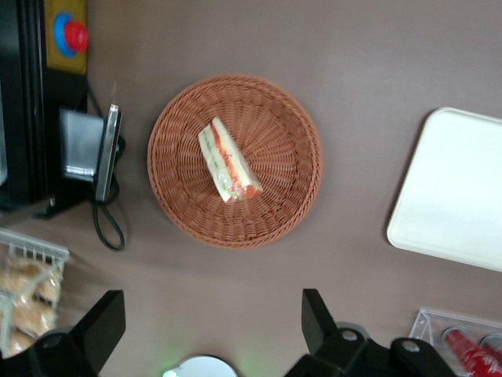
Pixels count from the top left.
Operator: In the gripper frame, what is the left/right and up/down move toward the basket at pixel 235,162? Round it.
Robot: left 1 cm, up 5 cm
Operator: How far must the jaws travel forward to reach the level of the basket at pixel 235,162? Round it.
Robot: approximately 31 cm
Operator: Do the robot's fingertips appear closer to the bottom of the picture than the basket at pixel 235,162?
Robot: yes
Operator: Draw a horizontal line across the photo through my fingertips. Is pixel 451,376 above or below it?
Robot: below
